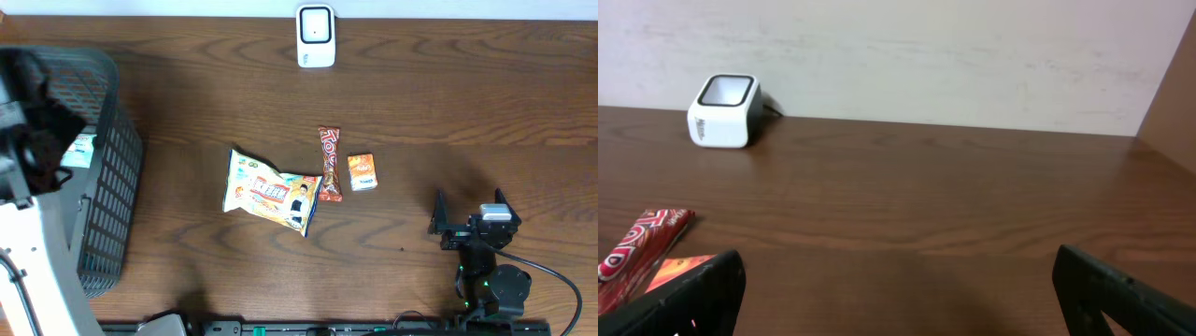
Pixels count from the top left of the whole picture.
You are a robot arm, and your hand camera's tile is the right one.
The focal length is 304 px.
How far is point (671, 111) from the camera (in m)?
0.574
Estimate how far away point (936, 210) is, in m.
0.375
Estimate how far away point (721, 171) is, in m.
0.416
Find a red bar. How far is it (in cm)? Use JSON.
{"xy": [640, 247], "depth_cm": 26.0}
